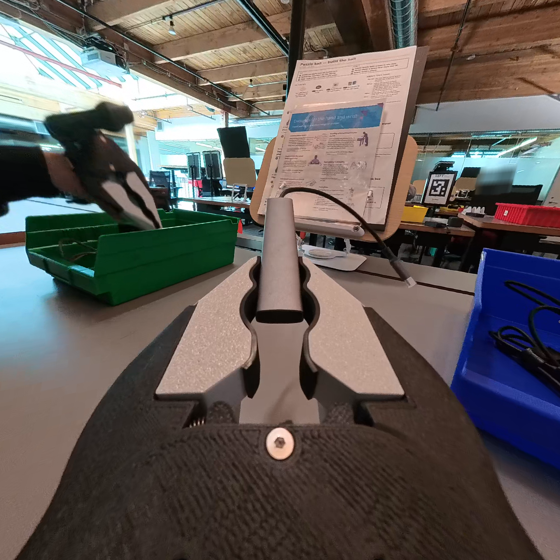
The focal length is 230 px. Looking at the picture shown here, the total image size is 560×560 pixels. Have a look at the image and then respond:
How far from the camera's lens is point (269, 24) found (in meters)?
3.434

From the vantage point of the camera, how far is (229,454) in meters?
0.048

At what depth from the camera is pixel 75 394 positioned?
19.6 centimetres

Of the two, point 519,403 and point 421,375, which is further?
point 519,403

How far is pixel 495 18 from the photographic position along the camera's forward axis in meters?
3.517

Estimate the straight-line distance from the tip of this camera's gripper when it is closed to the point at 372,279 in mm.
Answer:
402

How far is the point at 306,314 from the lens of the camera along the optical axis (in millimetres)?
108

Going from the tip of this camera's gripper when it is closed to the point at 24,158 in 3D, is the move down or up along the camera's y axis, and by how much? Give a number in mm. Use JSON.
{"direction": "up", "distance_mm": 146}

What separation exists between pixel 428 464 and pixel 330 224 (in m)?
0.467

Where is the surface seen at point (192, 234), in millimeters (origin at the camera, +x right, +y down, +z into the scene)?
(-150, -79, 404)

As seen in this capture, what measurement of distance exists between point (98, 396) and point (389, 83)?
2.418ft

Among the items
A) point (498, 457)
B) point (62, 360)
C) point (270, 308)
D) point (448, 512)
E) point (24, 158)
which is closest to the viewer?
point (448, 512)

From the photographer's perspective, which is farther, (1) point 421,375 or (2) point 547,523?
(2) point 547,523

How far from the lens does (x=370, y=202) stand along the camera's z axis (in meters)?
0.481

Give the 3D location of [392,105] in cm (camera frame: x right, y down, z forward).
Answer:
(24.1, -37.3, 50.2)

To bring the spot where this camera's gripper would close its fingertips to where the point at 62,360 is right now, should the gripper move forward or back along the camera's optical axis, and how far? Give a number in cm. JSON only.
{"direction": "forward", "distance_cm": 7.8}

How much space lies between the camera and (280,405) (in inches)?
7.85

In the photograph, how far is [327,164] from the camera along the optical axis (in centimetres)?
52.6

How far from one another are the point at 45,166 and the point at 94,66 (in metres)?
5.954

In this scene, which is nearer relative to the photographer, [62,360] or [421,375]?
[421,375]

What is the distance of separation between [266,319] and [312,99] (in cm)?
66.4

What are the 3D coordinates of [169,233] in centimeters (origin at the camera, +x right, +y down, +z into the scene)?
(-17.0, -7.2, 36.3)

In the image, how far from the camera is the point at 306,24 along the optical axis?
12.126 ft

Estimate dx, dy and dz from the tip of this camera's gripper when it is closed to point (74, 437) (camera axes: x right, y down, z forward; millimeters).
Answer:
(-144, 125, 12)

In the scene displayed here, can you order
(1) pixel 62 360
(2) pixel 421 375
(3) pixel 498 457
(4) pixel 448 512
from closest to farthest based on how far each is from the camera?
(4) pixel 448 512, (2) pixel 421 375, (3) pixel 498 457, (1) pixel 62 360

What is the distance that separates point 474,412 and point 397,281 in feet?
1.157

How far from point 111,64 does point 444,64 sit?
6.116m
